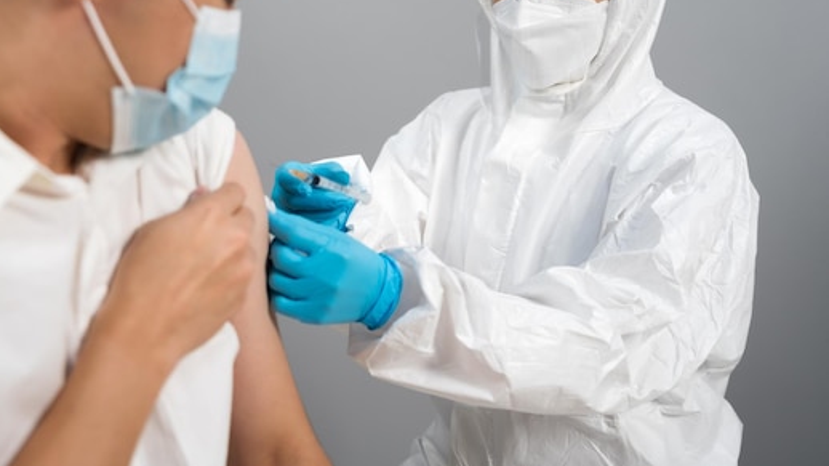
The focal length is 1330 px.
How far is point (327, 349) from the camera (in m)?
1.994
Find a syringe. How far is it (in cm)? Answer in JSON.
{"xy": [333, 186], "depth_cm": 137.2}
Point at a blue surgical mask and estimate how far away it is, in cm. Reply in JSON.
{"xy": [183, 84], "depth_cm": 99.5}
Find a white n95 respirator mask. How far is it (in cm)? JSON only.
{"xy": [549, 36], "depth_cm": 148.8}
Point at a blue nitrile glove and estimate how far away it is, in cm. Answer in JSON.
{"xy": [328, 274], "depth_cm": 126.5}
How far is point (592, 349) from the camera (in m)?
1.260
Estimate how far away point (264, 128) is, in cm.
199.4
